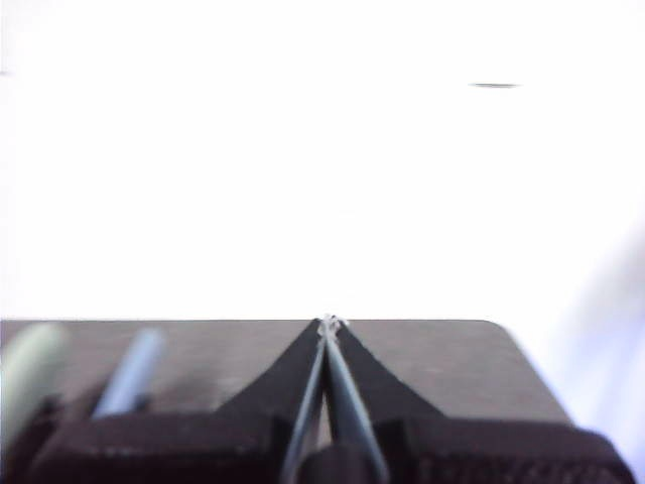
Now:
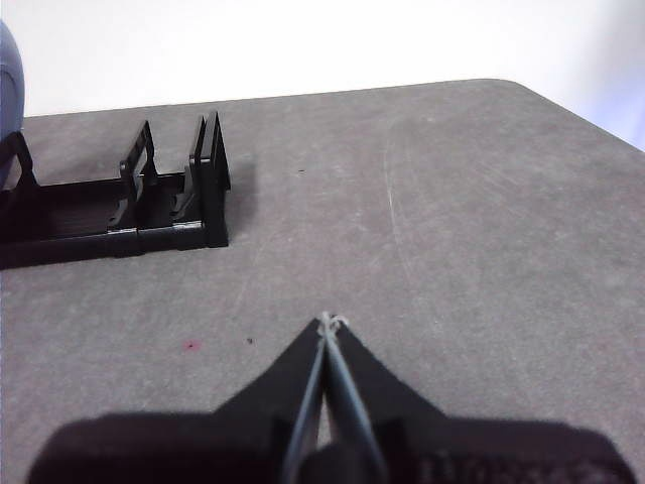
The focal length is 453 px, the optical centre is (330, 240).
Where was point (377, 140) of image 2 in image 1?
hidden
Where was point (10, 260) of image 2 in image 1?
out of view
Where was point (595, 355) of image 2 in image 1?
out of view
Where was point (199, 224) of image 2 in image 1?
out of view
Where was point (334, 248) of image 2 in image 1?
out of view
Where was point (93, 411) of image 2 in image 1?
out of view
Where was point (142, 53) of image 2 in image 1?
[236, 283]
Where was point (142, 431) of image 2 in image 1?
on the gripper
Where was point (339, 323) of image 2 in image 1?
on the gripper
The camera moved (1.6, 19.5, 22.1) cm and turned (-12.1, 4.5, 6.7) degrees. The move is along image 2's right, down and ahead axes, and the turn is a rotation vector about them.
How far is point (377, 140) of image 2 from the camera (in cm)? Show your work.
Same point in image 1: hidden, so can't triangulate
Estimated depth ≈ 56.0 cm
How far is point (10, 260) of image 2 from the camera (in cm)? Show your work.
Same point in image 1: out of view, so can't triangulate
Estimated depth ≈ 35.8 cm
